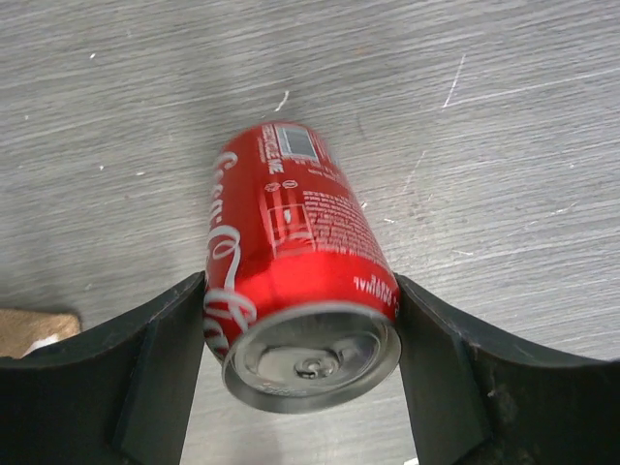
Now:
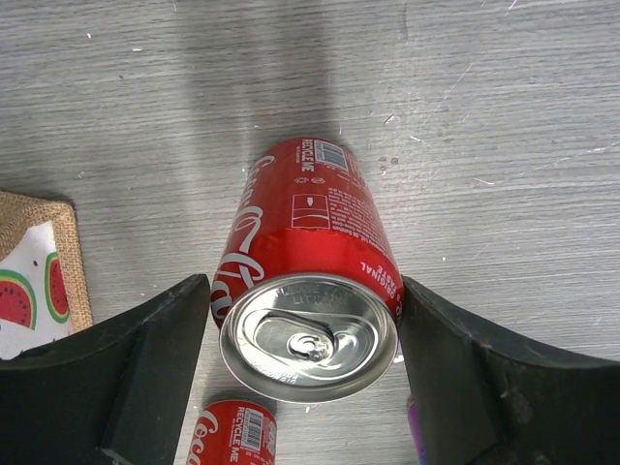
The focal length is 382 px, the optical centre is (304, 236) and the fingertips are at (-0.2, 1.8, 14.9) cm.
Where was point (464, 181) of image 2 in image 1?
[444, 254]
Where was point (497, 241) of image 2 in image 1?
[493, 310]
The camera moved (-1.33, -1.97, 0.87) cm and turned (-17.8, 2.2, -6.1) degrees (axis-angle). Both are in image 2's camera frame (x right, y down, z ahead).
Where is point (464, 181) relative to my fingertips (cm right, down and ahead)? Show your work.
Match in image 1: (444, 254)
Lens distortion: small
Corrected for the turn = (444, 254) rotated by (17.8, -2.2, 6.1) degrees = (435, 148)
Disparity in y = 148 − 181 = -33 px
Pixels from centre = 148 − 236 = -88 px
Depth = (focal length × move down − pixels from centre × move ahead) ÷ disparity = (382 × (-1.97) − (-88) × 0.87) ÷ (-33) = (-752.54 − (-76.56)) ÷ (-33) = -675.98 ÷ (-33) = 20.5 cm
Right of the camera = (x − centre x) × depth ÷ focal length = (464 − 304) × 20.5 ÷ 382 = 8.6 cm
Down from the camera = (y − centre y) × depth ÷ focal length = (181 − 236) × 20.5 ÷ 382 = -3.0 cm
Offset = (right, down, depth) − fingertips = (8.6, -3.0, 20.5) − (-0.2, 1.8, 14.9) = (8.8, -4.8, 5.6) cm
Is that point where the fingertips would close? no
